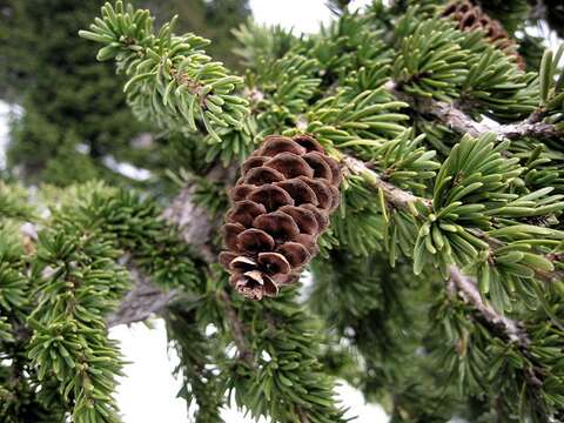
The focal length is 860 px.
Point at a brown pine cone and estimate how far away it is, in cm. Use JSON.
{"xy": [279, 214], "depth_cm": 28.4}
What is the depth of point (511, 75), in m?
0.338
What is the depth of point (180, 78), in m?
0.302
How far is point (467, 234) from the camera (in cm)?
28.1
